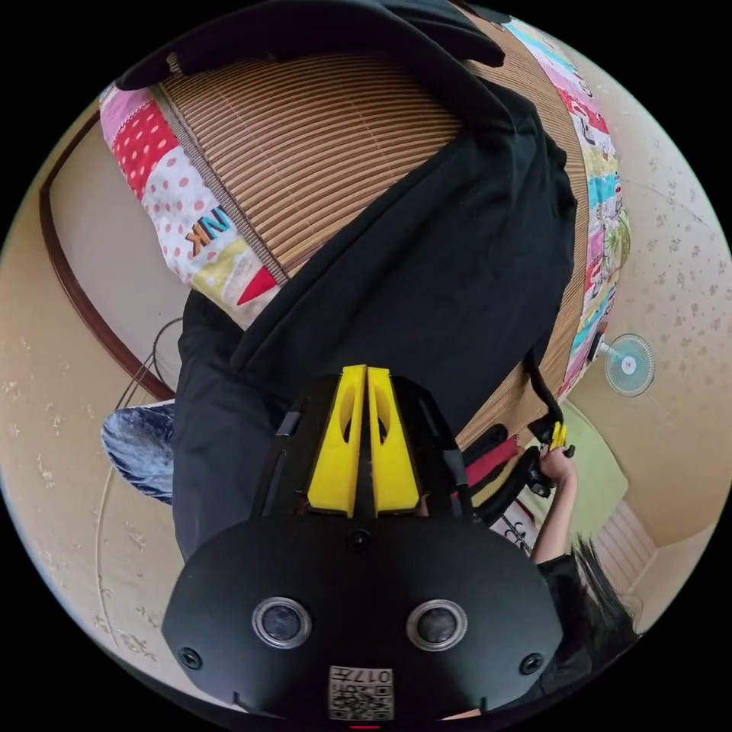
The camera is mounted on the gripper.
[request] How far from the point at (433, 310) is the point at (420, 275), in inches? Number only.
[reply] 2.3
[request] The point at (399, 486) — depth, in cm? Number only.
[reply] 6.6
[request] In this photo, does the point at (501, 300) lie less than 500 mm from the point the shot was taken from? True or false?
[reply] true
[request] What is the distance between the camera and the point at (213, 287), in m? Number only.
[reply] 0.172
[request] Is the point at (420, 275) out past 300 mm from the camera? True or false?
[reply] false
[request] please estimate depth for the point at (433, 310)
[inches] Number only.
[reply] 11.7
